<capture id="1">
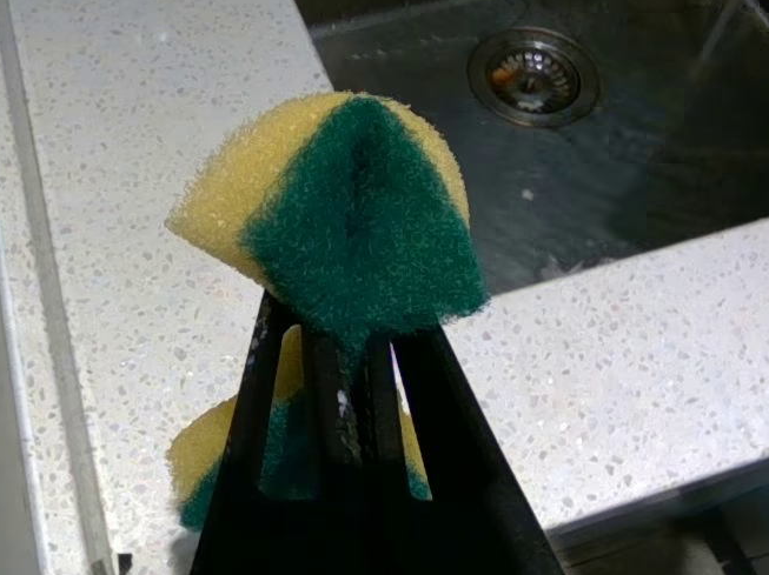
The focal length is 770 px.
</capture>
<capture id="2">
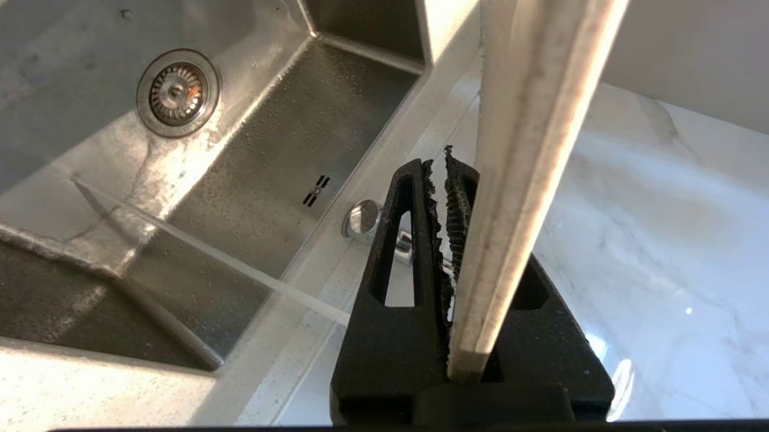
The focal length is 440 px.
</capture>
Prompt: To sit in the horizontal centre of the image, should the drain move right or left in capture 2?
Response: right

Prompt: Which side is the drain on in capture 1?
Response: right

